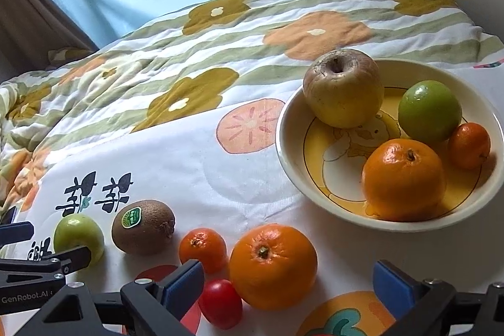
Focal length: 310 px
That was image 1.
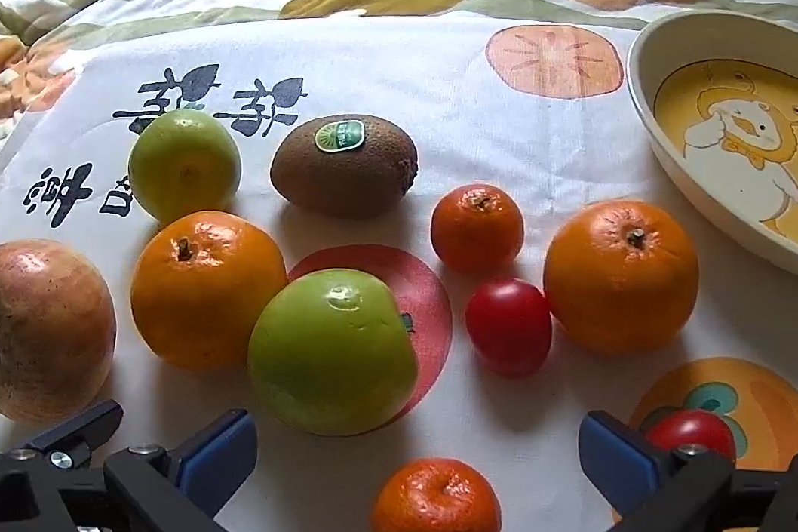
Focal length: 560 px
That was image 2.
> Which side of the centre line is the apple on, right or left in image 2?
Left
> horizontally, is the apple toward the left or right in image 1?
Right
